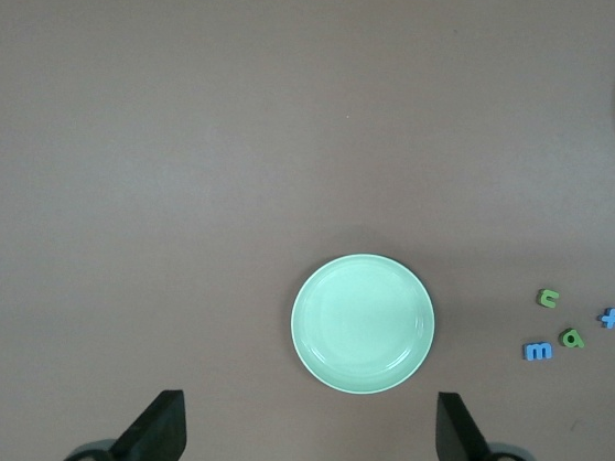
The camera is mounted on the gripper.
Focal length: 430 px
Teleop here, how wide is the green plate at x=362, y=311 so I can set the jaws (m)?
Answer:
Close to 0.20 m.
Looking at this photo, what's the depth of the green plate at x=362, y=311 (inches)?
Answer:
That's 24 in.
